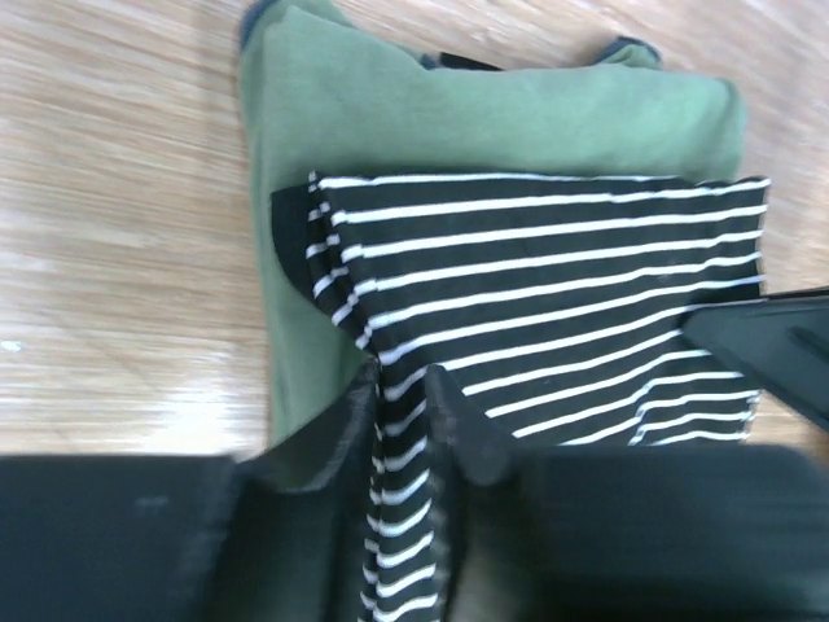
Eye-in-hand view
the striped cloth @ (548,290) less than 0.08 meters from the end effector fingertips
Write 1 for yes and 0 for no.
1
